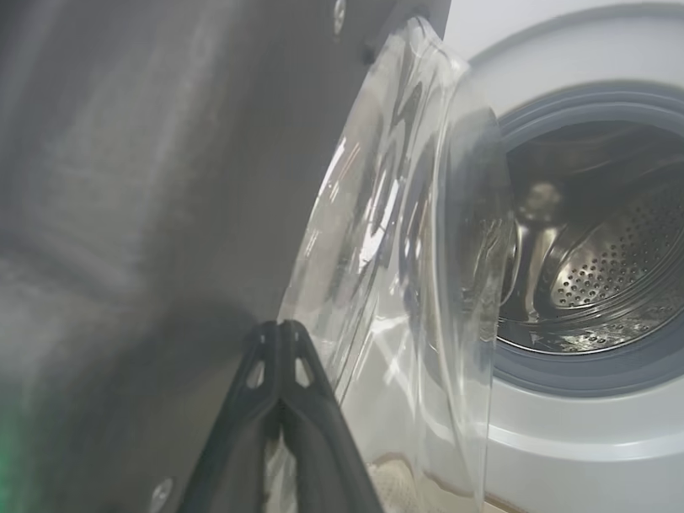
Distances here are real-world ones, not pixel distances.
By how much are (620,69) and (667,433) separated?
382 millimetres

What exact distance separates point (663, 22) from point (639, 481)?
0.47 m

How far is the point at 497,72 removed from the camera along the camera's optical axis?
383 mm

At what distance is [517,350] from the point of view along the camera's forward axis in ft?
1.72

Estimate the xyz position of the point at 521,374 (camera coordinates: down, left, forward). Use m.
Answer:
(0.138, -0.207, 0.513)

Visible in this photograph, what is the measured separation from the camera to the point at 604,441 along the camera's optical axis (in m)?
0.51

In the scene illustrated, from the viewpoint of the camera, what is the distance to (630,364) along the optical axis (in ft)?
1.57

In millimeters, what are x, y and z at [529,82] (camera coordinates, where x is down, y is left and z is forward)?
(-151, -162, 382)

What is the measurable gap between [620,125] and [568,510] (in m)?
0.45

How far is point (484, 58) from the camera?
0.38 meters

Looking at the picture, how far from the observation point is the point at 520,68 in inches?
14.91

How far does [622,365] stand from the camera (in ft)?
1.58

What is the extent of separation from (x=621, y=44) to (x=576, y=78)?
0.04 m

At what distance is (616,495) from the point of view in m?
0.51

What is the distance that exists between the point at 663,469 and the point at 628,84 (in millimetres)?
408

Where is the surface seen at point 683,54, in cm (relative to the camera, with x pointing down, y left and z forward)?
(-15.8, -26.5, 34.7)

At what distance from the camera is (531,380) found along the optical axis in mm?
512

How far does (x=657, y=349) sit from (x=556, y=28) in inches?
13.40
